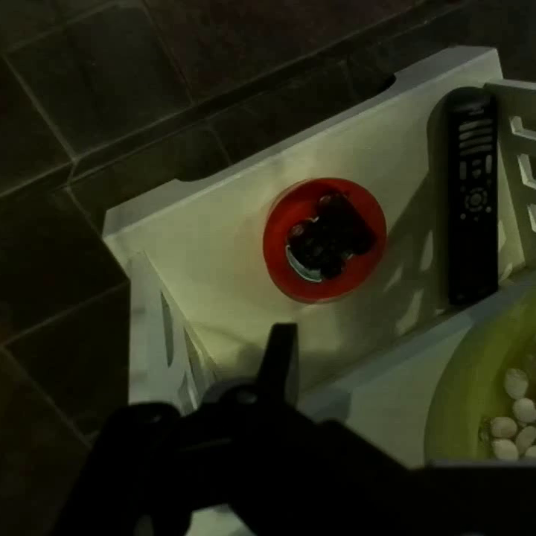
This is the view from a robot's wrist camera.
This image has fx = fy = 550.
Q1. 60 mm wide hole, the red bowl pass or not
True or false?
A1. False.

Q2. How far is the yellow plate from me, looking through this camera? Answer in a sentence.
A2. Its depth is about 250 mm.

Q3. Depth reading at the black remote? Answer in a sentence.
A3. That's 551 mm.

